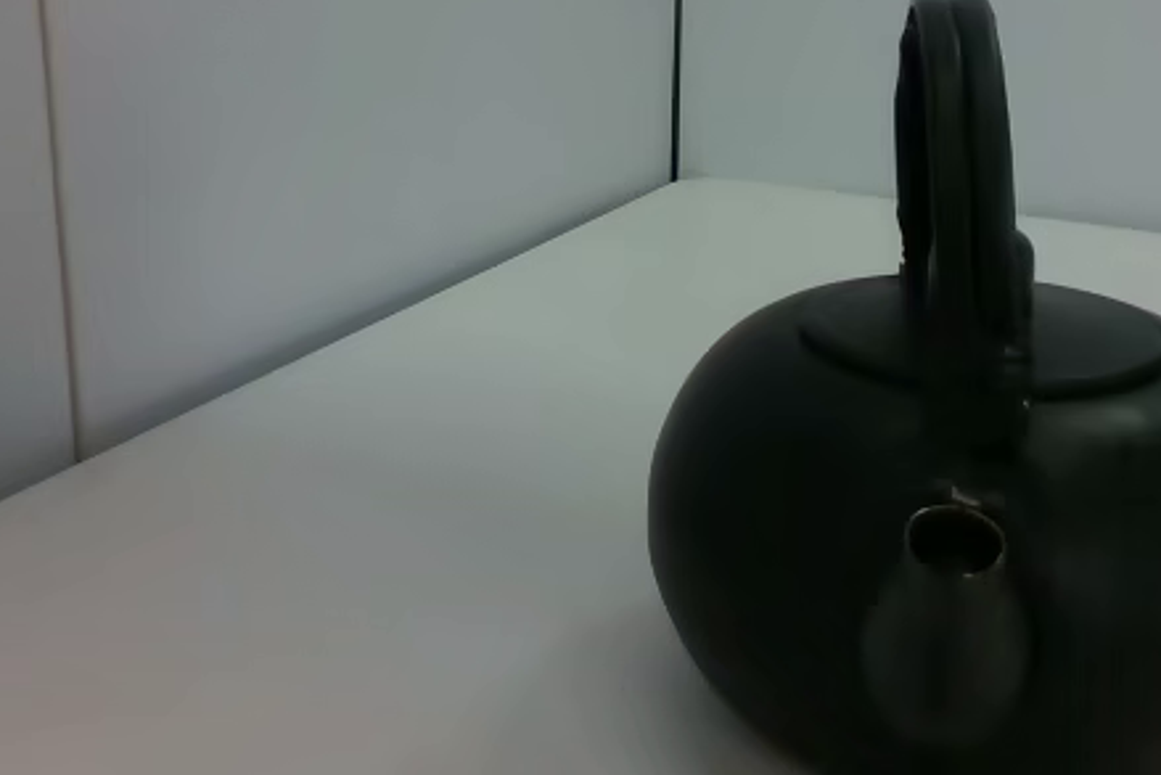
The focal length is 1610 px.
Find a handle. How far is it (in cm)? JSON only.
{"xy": [966, 252], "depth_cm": 29.2}
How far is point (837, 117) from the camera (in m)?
0.79
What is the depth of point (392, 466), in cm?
49.0
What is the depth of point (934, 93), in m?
0.30
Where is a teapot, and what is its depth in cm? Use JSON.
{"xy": [876, 607], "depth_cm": 28.8}
